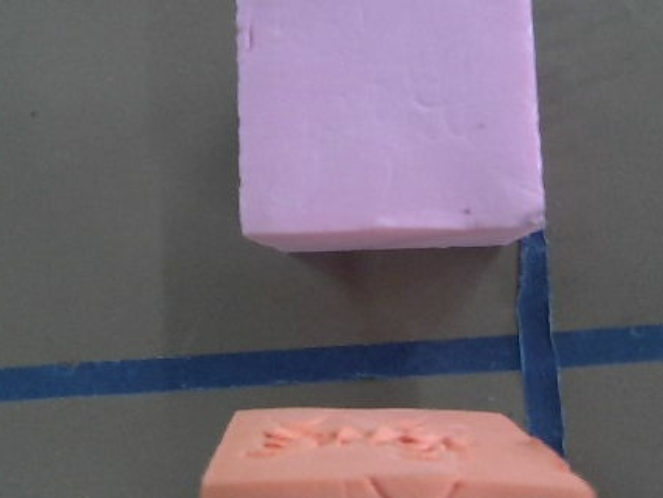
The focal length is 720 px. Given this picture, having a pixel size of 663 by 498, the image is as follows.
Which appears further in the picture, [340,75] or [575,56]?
[575,56]

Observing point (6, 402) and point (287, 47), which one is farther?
point (6, 402)

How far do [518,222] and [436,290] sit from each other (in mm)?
60

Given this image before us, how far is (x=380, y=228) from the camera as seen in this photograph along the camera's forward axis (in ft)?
0.479

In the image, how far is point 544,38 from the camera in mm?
203

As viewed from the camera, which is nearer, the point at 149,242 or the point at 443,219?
the point at 443,219

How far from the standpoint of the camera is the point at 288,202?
0.483 feet

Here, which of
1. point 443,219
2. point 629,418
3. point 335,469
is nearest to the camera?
point 335,469

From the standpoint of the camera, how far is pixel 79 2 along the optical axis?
215 mm

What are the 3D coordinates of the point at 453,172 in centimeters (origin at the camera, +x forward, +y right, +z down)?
(14.5, 2.5, -1.5)

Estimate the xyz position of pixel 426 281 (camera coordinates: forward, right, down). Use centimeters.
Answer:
(20.1, 2.6, 0.9)

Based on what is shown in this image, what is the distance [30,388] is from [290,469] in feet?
0.377

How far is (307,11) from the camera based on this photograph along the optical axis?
14.9 centimetres

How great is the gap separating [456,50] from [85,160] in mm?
119

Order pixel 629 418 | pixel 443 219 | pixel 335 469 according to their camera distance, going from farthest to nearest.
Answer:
1. pixel 629 418
2. pixel 443 219
3. pixel 335 469

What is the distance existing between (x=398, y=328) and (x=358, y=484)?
0.278 ft

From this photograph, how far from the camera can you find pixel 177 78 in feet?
0.692

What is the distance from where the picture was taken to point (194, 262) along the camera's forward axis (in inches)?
8.14

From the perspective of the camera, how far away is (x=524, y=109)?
0.145 m

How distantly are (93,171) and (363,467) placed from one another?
0.129 meters

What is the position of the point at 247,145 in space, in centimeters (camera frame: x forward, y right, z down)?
(14.9, -1.8, -2.2)

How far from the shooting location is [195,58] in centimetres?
21.1

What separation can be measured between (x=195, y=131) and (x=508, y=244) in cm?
9.5
